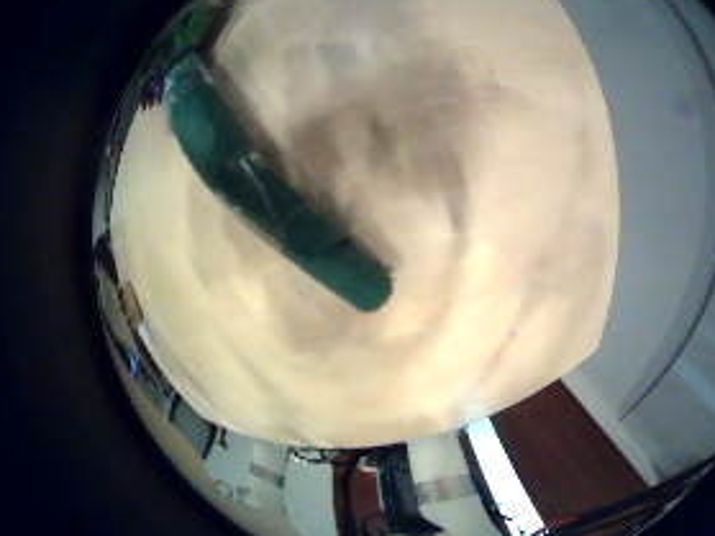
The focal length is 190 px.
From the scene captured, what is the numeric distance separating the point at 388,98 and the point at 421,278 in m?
0.125

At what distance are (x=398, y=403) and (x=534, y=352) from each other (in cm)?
17.3

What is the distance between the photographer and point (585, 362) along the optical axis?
1.872 feet

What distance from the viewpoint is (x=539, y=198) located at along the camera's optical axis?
9.2 centimetres

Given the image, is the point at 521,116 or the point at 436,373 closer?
the point at 521,116

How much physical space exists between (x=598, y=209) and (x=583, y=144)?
0.069 meters

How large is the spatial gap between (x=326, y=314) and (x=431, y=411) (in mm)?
191

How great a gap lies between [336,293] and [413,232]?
6.2 cm

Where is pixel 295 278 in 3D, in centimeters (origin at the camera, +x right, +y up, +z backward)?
(-4.7, -0.8, -15.4)

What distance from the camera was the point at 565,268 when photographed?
10.8 centimetres

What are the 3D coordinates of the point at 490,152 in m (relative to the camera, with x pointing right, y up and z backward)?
(0.082, 0.077, -0.090)

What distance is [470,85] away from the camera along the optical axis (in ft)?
0.247

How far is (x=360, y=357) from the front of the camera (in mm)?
178

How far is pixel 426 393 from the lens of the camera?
19.3 cm

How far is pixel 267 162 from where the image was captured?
12.3 cm

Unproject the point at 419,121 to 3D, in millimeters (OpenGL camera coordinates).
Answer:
(31, 90, -94)

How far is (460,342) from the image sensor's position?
0.511ft

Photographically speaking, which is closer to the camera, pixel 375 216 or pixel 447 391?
pixel 375 216

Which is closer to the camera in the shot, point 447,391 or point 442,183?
point 442,183

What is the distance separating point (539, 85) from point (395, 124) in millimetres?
121

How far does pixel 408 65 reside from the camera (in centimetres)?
8.0
